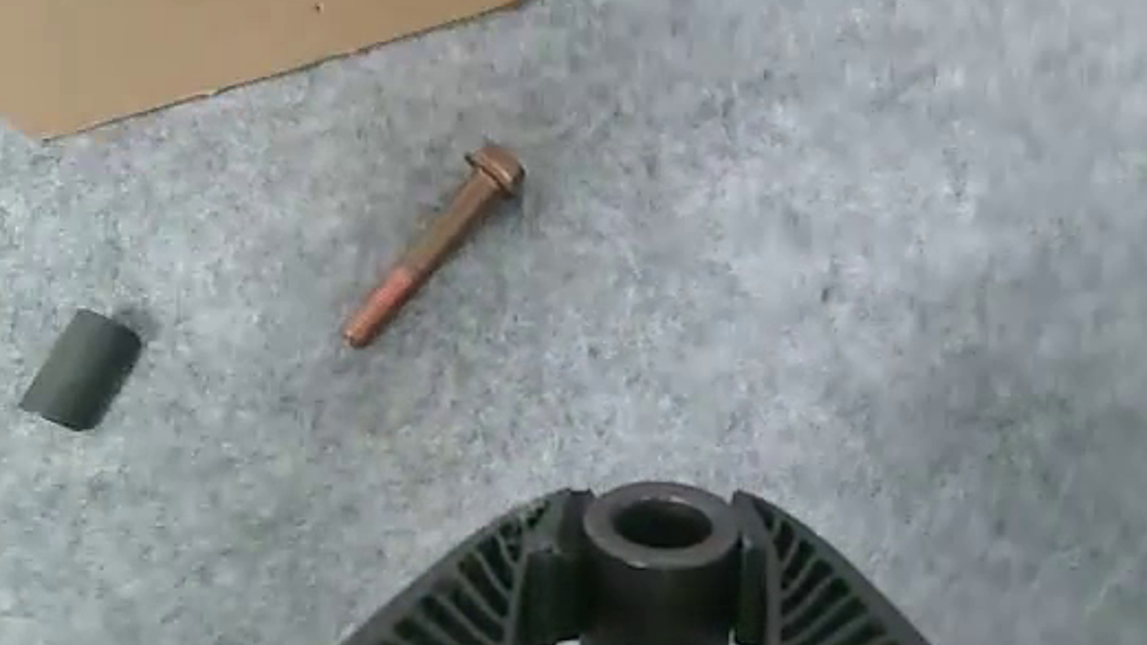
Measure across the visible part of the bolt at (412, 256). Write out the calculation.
True span ≈ 7.2 cm
Opposite edges: (346, 325), (512, 154)
Span in the image = √((512 − 346)² + (325 − 154)²) = 238 px
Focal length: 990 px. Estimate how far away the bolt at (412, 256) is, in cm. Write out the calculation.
Depth = focal length × true span / span in the image = 990 × 7.2 / 238 = 29.9 cm
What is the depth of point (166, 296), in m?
0.32
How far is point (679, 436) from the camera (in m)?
0.28
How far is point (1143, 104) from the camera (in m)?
0.30
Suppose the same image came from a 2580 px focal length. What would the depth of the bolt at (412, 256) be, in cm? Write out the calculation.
Depth = focal length × true span / span in the image = 2580 × 7.2 / 238 = 78.1 cm
